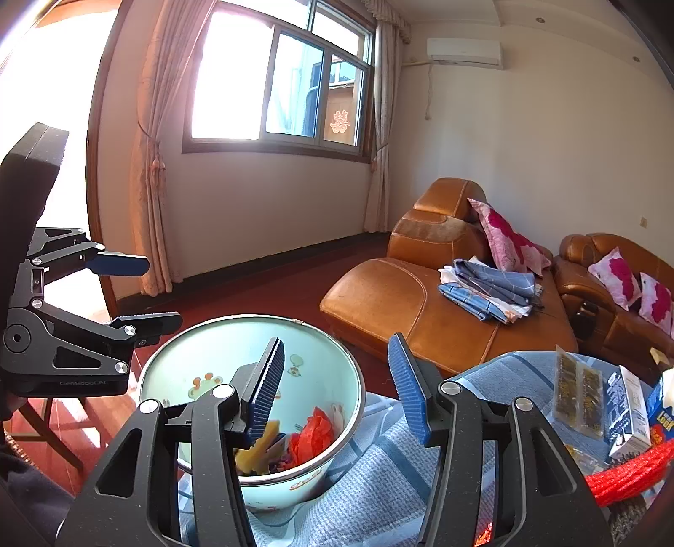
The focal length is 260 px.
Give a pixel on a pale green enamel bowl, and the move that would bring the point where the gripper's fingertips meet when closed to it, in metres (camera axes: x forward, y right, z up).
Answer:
[219,349], offset (0.174, -0.149, -0.059)

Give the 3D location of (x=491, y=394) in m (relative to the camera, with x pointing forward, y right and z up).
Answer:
(0.202, 0.155, -0.116)

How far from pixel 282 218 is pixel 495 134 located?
216.5cm

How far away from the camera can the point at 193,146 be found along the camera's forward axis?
1153 mm

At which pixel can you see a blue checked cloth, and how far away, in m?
(379, 463), 0.145 m

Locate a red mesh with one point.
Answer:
(632,467)

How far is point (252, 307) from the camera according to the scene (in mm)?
1455

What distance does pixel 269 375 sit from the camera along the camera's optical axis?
0.096 meters

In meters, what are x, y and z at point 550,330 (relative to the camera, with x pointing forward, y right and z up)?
(0.683, 0.785, -0.195)

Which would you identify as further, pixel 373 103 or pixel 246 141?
pixel 373 103

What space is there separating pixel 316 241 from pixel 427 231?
1252mm

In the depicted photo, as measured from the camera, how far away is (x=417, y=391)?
83mm

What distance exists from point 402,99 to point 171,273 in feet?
9.065

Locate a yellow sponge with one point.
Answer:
(257, 450)

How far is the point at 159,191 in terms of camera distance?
1030 mm

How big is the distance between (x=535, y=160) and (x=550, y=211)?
50.6 cm

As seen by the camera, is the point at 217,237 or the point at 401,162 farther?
the point at 401,162

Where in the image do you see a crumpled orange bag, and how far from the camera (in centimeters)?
(312, 438), 24.6 centimeters

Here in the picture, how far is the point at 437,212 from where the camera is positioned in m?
1.291

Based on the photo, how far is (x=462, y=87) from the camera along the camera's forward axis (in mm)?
1894

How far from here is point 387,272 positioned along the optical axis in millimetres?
1044

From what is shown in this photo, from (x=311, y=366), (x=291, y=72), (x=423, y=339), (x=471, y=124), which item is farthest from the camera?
(x=471, y=124)
